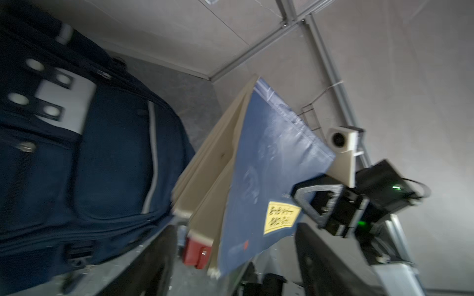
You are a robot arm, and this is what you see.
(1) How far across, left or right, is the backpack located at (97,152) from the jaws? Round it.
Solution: 22 centimetres to the left
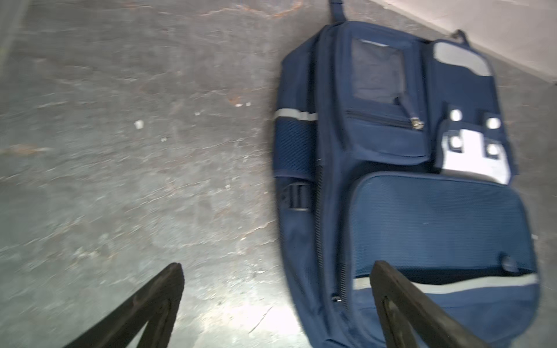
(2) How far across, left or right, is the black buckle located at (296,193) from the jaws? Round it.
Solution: 2 centimetres to the right
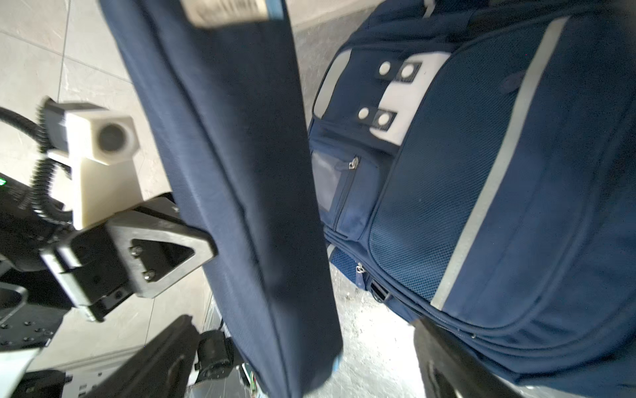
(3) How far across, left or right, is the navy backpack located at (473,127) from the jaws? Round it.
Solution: 14 centimetres to the right
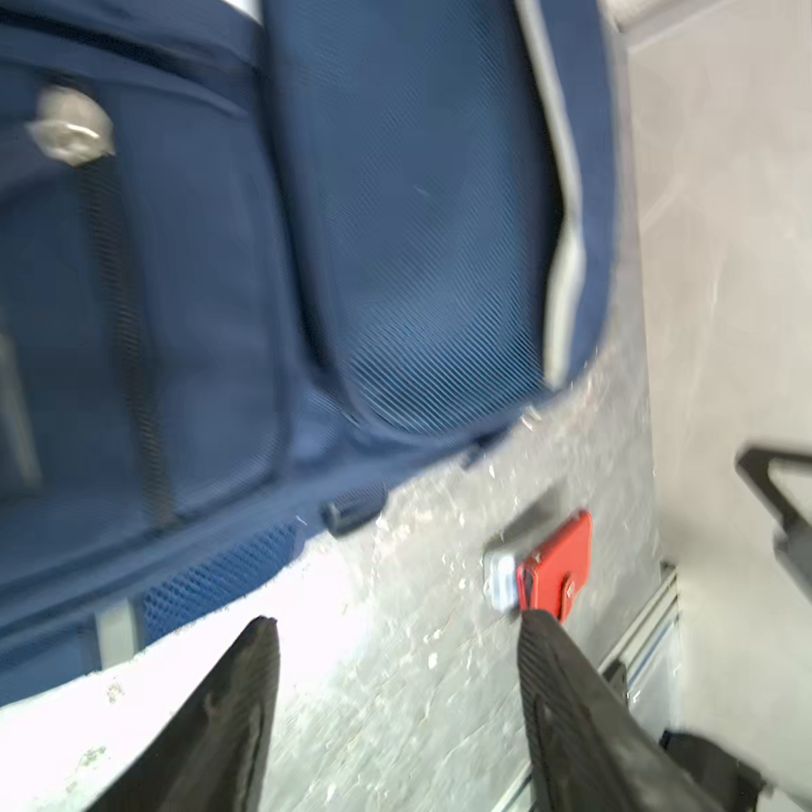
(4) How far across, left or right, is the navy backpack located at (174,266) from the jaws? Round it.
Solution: 6 centimetres to the left
